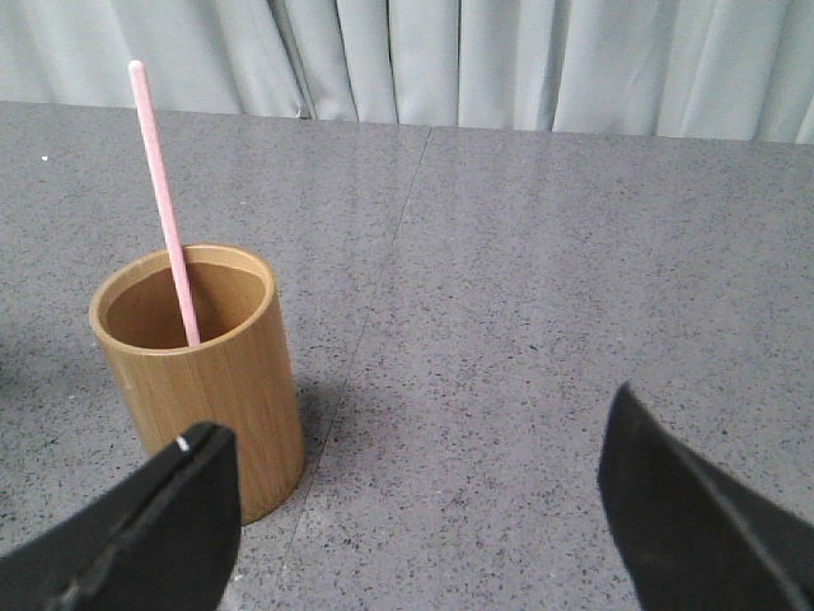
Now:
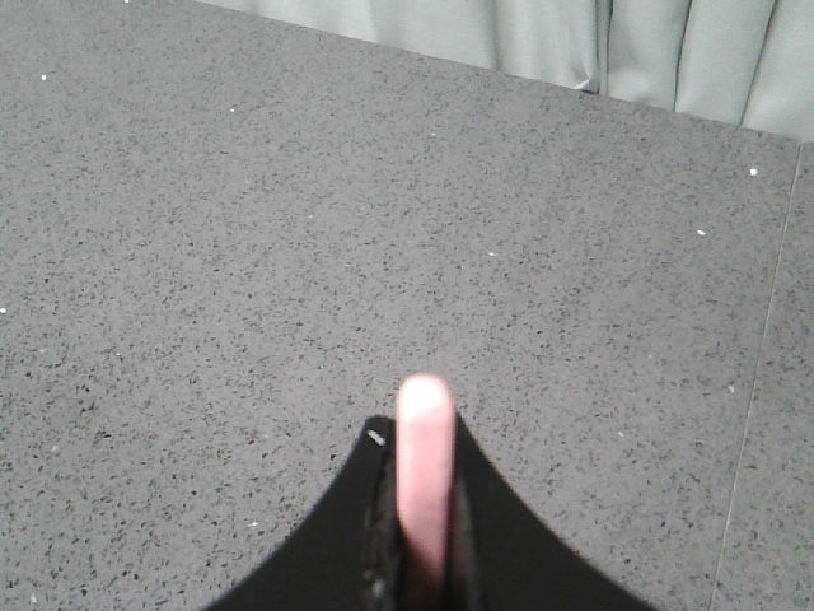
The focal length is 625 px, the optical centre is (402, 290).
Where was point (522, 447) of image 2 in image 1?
hidden
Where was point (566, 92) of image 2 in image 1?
[289, 120]
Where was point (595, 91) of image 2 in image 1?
[308, 117]
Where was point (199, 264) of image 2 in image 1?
[32, 238]
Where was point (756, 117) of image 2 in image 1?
[404, 116]
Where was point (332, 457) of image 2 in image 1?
hidden
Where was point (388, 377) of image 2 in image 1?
hidden
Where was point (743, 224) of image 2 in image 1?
[396, 167]
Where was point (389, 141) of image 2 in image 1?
[168, 158]
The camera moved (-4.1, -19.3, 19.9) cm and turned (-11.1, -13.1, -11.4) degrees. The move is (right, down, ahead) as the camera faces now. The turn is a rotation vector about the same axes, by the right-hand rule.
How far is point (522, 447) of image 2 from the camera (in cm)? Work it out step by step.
Same point in image 1: hidden, so can't triangulate
Depth by eye: about 30.6 cm
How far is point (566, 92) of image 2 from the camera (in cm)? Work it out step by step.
Same point in image 1: (289, 120)
Lens distortion: small
With the camera's turn undone = (289, 120) rotated by (11.1, 13.1, 11.4) degrees = (480, -23)
Disparity in y = -23 - 92 = -115 px
Pixels from centre = -23 - 290 = -313 px
Depth = (focal length * move down - pixels from centre * move ahead) / disparity = (625 * (-19.3) - (-313) * 19.9) / (-115) = (-12062.5 - (-6228.7)) / (-115) = -5833.8 / (-115) = 50.7 cm
